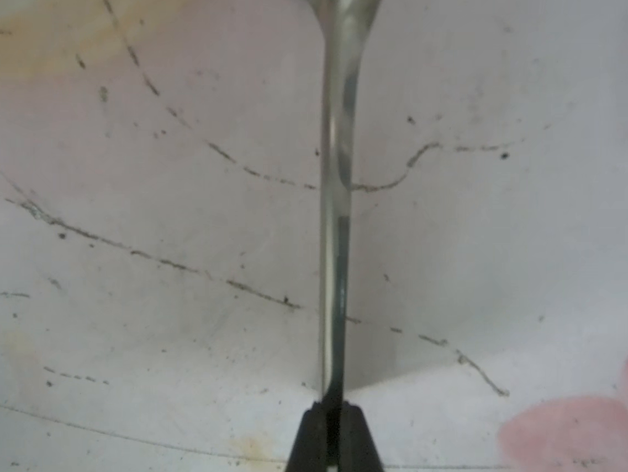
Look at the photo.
Question: The point at (619, 101) or the point at (432, 456): which one is nearer the camera?
A) the point at (432, 456)
B) the point at (619, 101)
Answer: B)

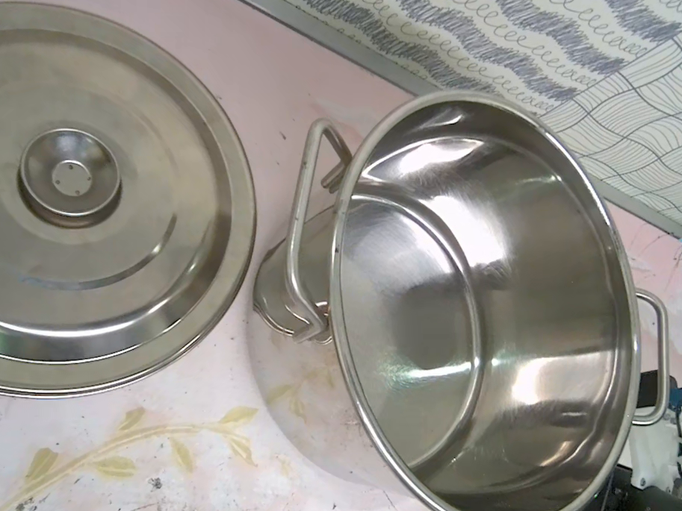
Question: The point at (131, 205) or the point at (264, 180): which one is nearer the camera?
A) the point at (131, 205)
B) the point at (264, 180)
Answer: A)

